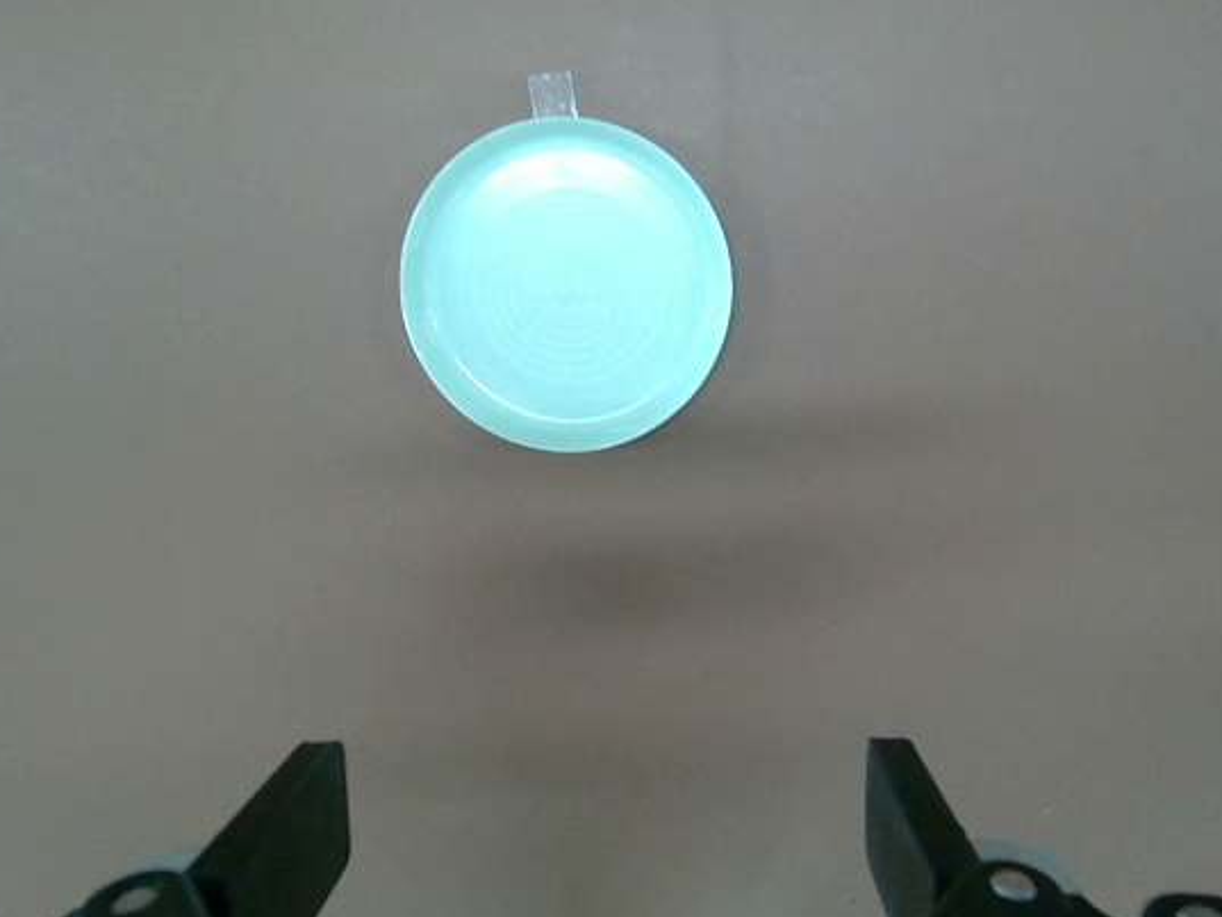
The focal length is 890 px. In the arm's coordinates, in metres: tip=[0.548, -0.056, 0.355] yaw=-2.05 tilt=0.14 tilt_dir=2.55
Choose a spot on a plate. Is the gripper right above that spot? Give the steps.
Plate: pixel (567, 262)
Spot straight below the gripper: (652, 396)
Error right in the picture ≈ -0.046 m
Error up in the picture ≈ 0.076 m
Picture right, in the arm's axes = (cos(yaw), sin(yaw)) = (cos(-2.05), sin(-2.05)) = (-0.461, -0.887)
Picture up, in the arm's axes = (-sin(yaw), cos(yaw)) = (0.887, -0.461)
Move = error right × picture right + error up × picture up = -0.046 × (-0.461, -0.887) + 0.076 × (0.887, -0.461) = (0.089, 0.006) m
Goal = tip + move = (0.548, -0.056) + (0.089, 0.006) = (0.637, -0.050) m
Distance to move = √(0.089² + 0.006²) = 0.089 m
Lined up (within 0.02 m)? 0.089 ≥ 0.02, so no
